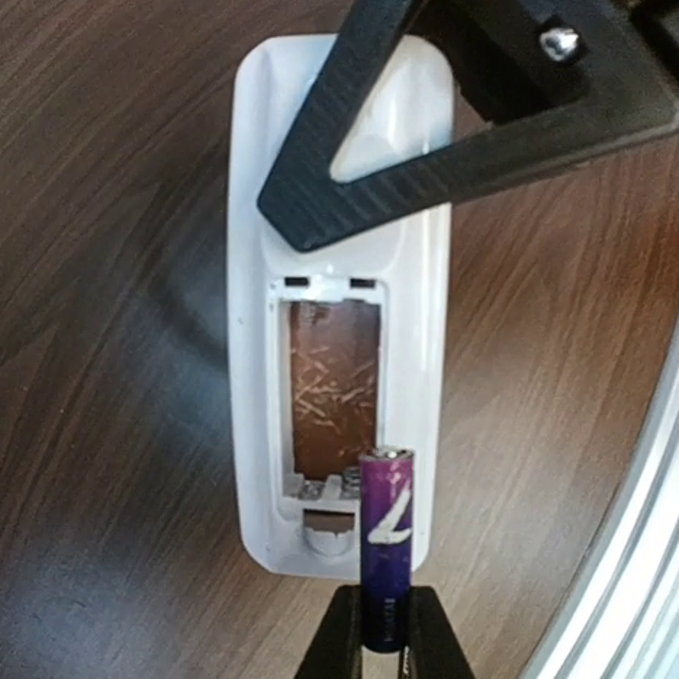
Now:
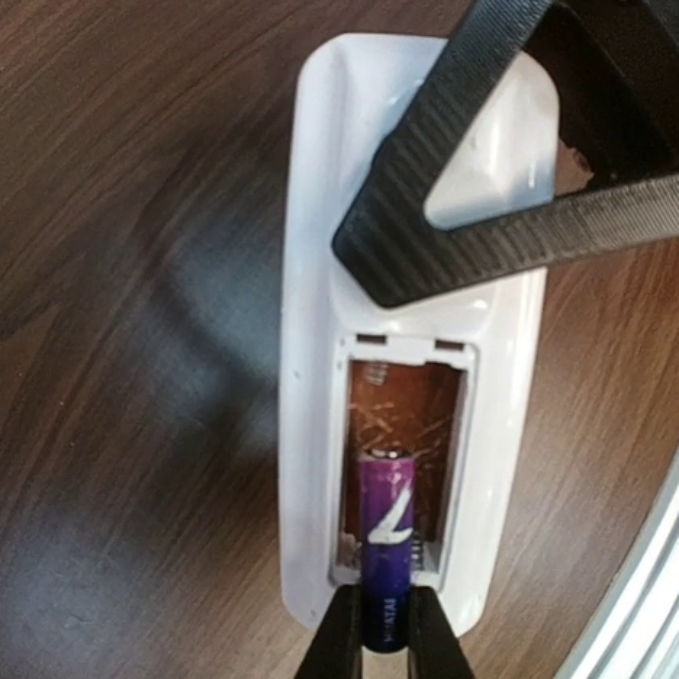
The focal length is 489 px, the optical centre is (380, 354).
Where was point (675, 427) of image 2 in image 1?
[638, 406]
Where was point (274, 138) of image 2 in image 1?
hidden
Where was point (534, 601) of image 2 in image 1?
[505, 578]
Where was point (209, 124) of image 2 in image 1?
[180, 158]
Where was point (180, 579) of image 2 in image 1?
[170, 564]
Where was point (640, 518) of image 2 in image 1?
[608, 495]
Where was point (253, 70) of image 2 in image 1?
[216, 107]
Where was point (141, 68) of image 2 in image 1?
[118, 113]
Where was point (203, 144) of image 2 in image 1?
[175, 177]
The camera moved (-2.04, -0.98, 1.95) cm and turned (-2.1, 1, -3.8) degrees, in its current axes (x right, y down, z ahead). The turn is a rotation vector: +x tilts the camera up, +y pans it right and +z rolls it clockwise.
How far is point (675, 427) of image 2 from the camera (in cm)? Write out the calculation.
In image 1: (638, 406)
Lens distortion: too large to triangulate
Depth ≈ 21.8 cm
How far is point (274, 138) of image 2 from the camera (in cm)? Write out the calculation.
In image 1: hidden, so can't triangulate
Depth ≈ 19.1 cm
